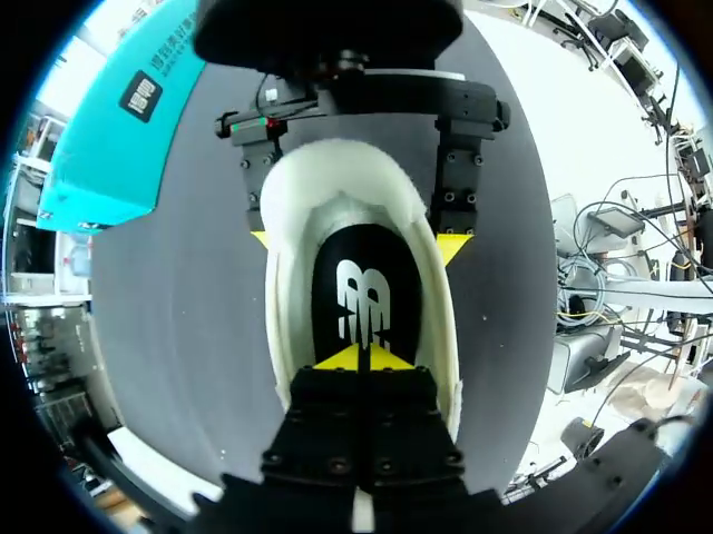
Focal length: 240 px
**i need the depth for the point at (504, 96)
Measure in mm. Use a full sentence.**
Looking through the camera, the point at (504, 96) is about 166 mm away.

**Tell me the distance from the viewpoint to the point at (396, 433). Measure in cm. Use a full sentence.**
The range from the camera to the point at (396, 433) is 5.3 cm.

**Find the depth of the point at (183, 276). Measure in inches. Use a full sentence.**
In this image, the depth of the point at (183, 276) is roughly 7.1 in.

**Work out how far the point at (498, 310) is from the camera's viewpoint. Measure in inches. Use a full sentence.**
The distance between the lens and the point at (498, 310) is 6.3 in.

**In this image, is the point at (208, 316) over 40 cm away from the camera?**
no

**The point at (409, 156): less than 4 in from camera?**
no

